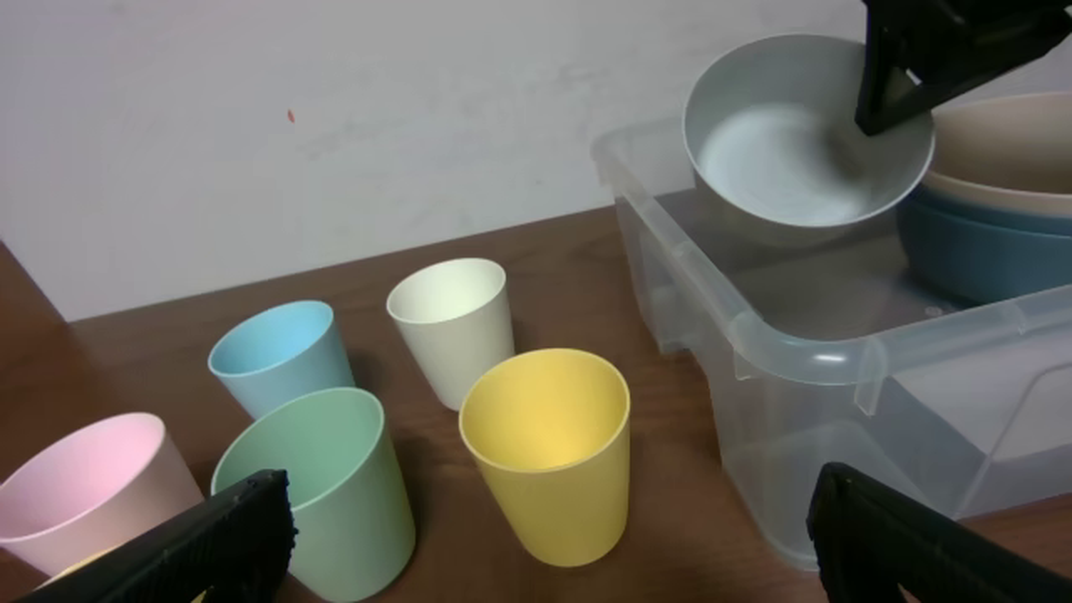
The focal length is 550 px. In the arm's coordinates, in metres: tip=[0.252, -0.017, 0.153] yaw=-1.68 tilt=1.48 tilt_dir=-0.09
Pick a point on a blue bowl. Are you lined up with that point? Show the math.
Blue bowl: at (989, 252)
Going straight down, the gripper lands: below the image
Error right in the image ≈ 0.241 m
Error up in the image ≈ 0.213 m
Image right, in the arm's axes = (cos(yaw), sin(yaw)) = (cos(-1.68), sin(-1.68)) = (-0.109, -0.994)
Image up, in the arm's axes = (-sin(yaw), cos(yaw)) = (0.994, -0.109)
Move = error right · image right + error up · image up = 0.241 · (-0.109, -0.994) + 0.213 · (0.994, -0.109) = (0.185, -0.263) m
New position = tip + move = (0.252, -0.017) + (0.185, -0.263) = (0.437, -0.280) m
Distance to move = √(0.185² + (-0.263)²) = 0.322 m
Lined up (within 0.02 m)? 0.322 ≥ 0.02, so no
